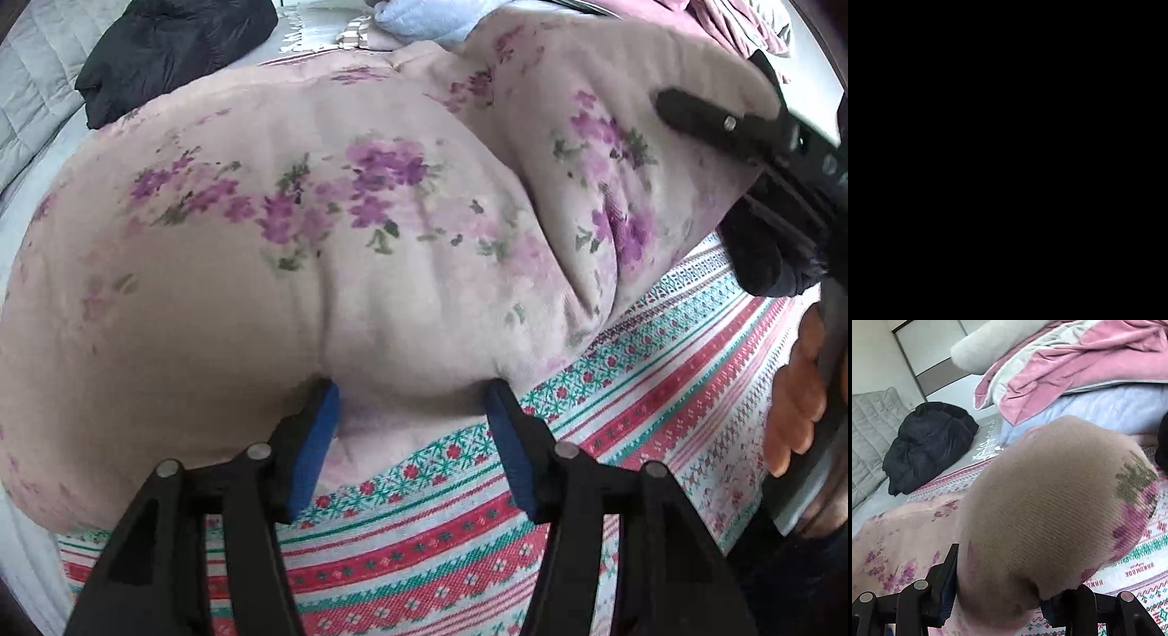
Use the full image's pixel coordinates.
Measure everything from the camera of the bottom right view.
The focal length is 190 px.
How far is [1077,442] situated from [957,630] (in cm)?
13.4

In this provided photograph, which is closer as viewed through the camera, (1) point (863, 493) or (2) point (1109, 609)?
(2) point (1109, 609)

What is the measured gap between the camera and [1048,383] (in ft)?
1.038

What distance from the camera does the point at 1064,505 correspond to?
59 mm

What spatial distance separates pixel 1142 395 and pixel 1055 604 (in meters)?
0.360

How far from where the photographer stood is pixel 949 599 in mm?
70

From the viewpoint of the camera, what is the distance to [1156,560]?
0.437 ft

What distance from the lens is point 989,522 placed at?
71 millimetres

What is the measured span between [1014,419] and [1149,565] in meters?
0.335

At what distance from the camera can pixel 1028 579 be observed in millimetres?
64

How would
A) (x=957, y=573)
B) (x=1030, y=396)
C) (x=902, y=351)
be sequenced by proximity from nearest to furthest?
(x=957, y=573), (x=1030, y=396), (x=902, y=351)

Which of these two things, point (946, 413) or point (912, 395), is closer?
point (946, 413)

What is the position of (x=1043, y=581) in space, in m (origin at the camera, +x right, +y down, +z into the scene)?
(0.013, 0.037, 0.061)

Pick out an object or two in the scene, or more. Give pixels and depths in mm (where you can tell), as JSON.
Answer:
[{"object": "sliding wardrobe door", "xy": [933, 340], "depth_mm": 1641}, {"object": "black jacket", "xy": [931, 445], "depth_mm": 590}, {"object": "white pillow", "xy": [1027, 324]}]

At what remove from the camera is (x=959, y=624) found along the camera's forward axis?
0.090m

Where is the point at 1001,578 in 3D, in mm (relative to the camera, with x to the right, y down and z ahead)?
(-3, 39, 67)

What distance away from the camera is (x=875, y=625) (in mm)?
42

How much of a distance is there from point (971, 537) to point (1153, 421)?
0.355 meters
